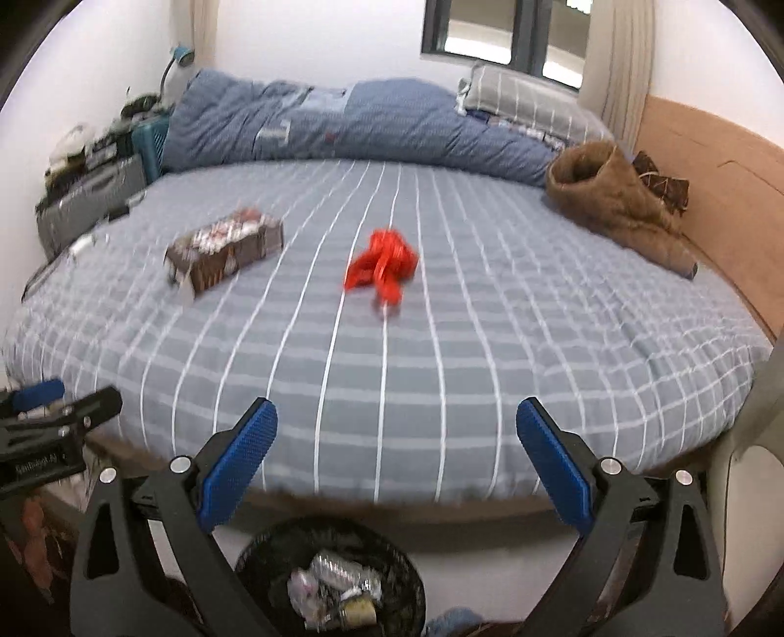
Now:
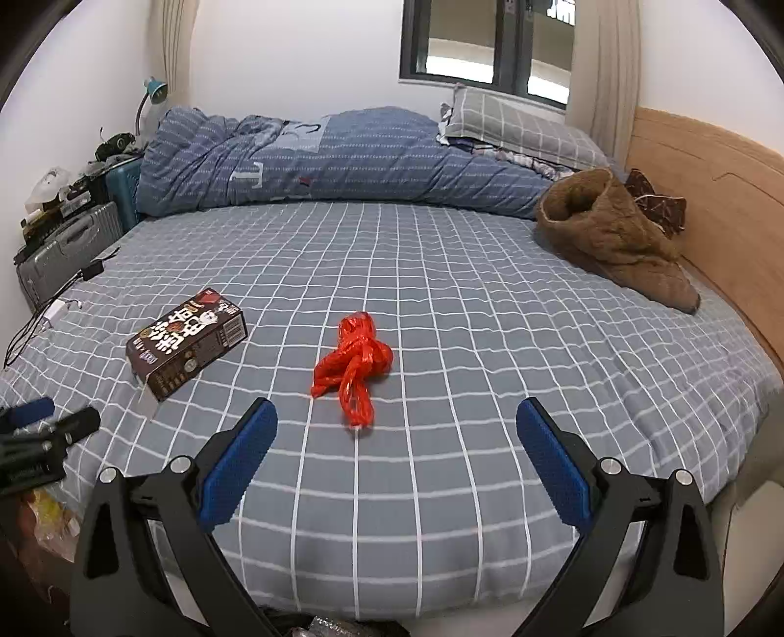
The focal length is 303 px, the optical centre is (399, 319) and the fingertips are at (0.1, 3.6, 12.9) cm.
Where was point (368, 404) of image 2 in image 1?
[397, 291]
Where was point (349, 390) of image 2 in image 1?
[381, 275]
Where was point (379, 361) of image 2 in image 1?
[406, 261]
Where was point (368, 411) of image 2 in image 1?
[396, 295]
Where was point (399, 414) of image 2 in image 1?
[422, 307]
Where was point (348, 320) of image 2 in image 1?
[377, 233]
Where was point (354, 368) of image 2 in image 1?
[385, 260]
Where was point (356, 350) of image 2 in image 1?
[386, 248]
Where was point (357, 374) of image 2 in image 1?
[388, 266]
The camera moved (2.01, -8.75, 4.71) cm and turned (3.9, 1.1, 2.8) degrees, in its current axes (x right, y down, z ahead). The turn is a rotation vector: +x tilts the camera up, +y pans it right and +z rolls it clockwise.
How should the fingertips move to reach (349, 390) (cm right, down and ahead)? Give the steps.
Match in image 1: (381, 275)
Lens distortion: small
Without the rotation = (381, 275) rotated by (-3.9, -1.1, -2.8) degrees = (374, 297)
Shift in y = 297 − 390 = -93 px
Pixels from centre = 297 − 319 = -22 px
Depth = (focal length × move down − pixels from centre × move ahead) / shift = (303 × (-8.75) − (-22) × 4.71) / (-93) = (-2651.25 − (-103.62)) / (-93) = -2547.63 / (-93) = 27.4 cm
Right of the camera ≈ -4.6 cm
Down from the camera ≈ 6.6 cm
From the fingertips = (right, down, depth) − fingertips = (-4.6, 6.6, 27.4) − (0.1, 3.6, 12.9) = (-4.7, 3.0, 14.5) cm
Between the fingers? no
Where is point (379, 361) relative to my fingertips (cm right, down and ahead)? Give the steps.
Match in image 1: (406, 261)
Lens distortion: small
Without the rotation = (406, 261) rotated by (-3.9, -1.1, -2.8) degrees = (398, 282)
Shift in y = 282 − 361 = -79 px
Pixels from centre = 282 − 319 = -37 px
Depth = (focal length × move down − pixels from centre × move ahead) / shift = (303 × (-8.75) − (-37) × 4.71) / (-79) = (-2651.25 − (-174.27)) / (-79) = -2476.98 / (-79) = 31.4 cm
Right of the camera = (x − centre x) × depth / focal length = (379 − 399) × 31.4 / 303 = -2.1 cm
Down from the camera = (y − centre y) × depth / focal length = (361 − 319) × 31.4 / 303 = 4.4 cm
From the fingertips = (right, down, depth) − fingertips = (-2.1, 4.4, 31.4) − (0.1, 3.6, 12.9) = (-2.2, 0.8, 18.5) cm
Between the fingers? no
